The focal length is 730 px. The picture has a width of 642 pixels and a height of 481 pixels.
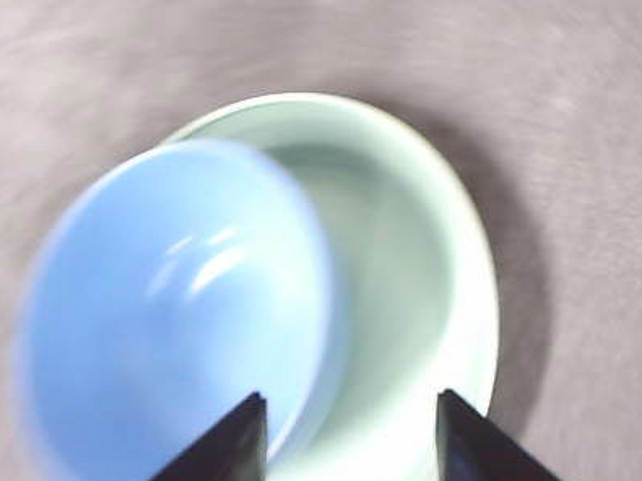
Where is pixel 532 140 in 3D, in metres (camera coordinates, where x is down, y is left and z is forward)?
(-0.037, -0.078, 0.268)

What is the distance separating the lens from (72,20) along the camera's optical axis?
42.6 cm

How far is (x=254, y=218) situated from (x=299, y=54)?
9.1 centimetres

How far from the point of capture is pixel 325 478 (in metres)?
0.27

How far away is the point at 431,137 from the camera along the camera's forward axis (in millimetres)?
290

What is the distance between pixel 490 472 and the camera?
0.09 m

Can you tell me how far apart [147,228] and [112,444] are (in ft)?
0.28

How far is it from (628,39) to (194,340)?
0.20 metres

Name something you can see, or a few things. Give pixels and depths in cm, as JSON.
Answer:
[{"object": "bowl", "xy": [179, 314], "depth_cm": 31.0}]

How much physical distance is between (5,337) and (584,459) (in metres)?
0.29

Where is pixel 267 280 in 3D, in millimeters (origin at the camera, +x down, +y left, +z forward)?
(16, 22, 296)

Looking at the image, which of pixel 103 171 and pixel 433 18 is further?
pixel 103 171

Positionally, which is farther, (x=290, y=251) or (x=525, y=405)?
(x=290, y=251)

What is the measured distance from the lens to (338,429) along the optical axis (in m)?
0.27

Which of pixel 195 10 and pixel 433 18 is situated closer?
pixel 433 18

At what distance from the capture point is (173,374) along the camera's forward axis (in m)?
0.30

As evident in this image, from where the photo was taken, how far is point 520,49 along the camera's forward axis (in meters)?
0.28

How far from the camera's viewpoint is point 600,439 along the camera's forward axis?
0.23 meters
